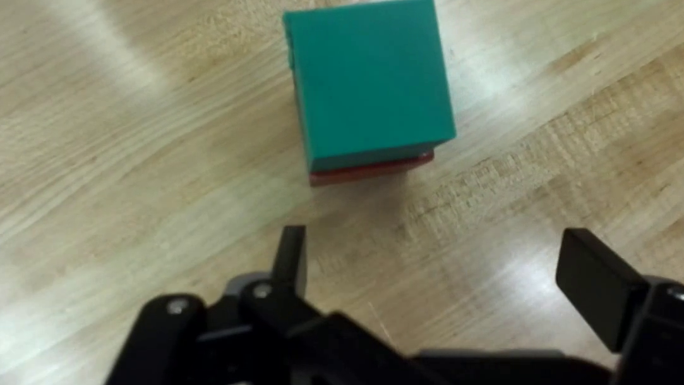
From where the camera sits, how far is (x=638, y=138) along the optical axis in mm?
244

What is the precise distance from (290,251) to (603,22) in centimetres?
21.9

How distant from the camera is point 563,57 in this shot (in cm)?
24.3

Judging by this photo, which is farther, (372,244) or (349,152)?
(372,244)

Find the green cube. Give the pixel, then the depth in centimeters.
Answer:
(377, 82), 14.0 centimeters

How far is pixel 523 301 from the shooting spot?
0.774 feet

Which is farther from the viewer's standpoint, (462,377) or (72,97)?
(72,97)

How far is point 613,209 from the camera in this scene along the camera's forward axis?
241 millimetres

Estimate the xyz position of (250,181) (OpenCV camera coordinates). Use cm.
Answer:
(-4.5, -0.6, 22.9)

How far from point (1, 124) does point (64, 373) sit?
12.1 cm

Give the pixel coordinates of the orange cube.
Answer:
[371, 172]

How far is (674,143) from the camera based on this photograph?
0.245 metres

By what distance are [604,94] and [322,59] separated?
0.179 m

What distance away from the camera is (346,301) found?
0.755ft

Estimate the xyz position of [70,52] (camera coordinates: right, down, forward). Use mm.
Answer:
(-130, -67, 225)

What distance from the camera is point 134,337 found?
3.75 inches

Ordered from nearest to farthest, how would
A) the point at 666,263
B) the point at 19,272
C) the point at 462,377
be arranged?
the point at 462,377 < the point at 19,272 < the point at 666,263

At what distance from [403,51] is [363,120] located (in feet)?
0.079

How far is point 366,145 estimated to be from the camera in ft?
0.462
